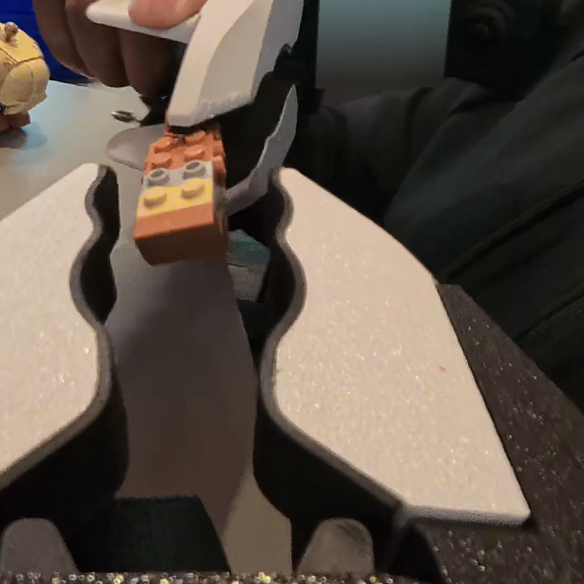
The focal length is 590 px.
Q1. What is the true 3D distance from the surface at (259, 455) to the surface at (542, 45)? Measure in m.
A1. Best guess: 0.21 m.

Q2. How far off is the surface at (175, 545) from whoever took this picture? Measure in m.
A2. Roughly 0.20 m.

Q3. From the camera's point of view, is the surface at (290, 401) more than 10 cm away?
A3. no

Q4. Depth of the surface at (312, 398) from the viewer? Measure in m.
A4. Somewhere near 0.08 m.

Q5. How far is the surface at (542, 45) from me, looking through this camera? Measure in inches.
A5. About 9 in.

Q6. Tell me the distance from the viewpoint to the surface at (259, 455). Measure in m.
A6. Maybe 0.08 m.

